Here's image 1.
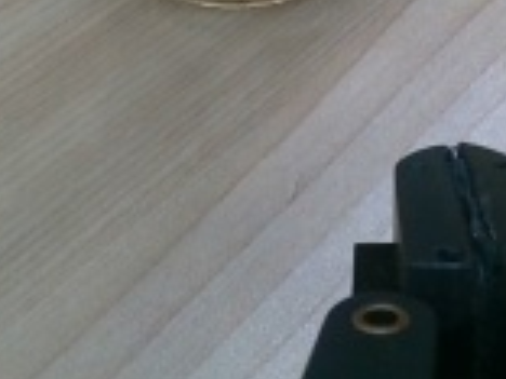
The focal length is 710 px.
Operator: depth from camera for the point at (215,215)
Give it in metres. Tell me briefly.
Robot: About 0.150 m.
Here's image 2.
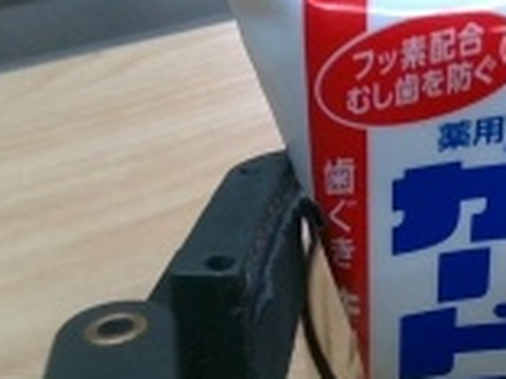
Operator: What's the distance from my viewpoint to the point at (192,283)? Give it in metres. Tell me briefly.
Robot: Around 0.073 m.
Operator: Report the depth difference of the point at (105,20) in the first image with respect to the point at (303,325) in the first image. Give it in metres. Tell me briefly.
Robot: 0.032 m behind.
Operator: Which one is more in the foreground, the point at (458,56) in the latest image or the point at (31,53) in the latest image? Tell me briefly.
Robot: Going with the point at (458,56) in the latest image.
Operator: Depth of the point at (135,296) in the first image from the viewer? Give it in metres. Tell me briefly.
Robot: About 0.147 m.
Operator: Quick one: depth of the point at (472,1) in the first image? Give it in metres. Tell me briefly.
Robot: Somewhere near 0.157 m.
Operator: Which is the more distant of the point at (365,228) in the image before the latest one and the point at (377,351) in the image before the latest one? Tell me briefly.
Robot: The point at (365,228) in the image before the latest one is further away.
